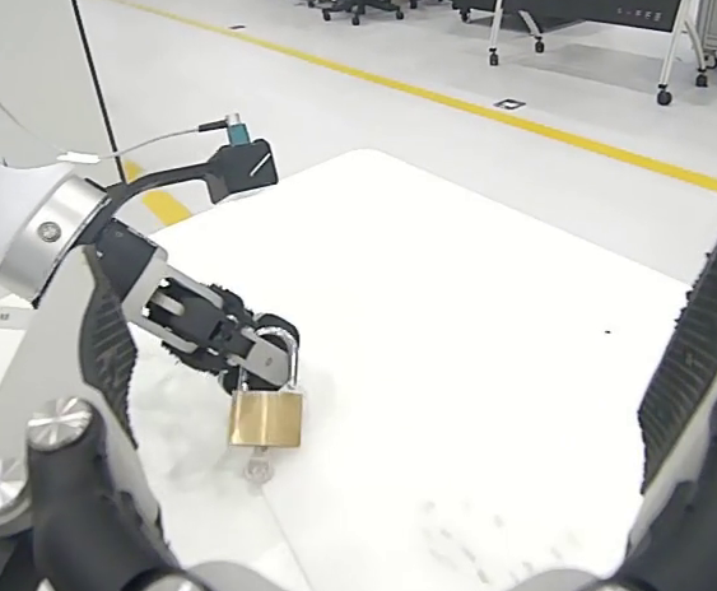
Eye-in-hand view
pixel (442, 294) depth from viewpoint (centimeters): 52
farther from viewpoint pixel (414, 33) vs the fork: not in this picture
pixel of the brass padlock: (270, 414)
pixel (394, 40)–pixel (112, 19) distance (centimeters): 278
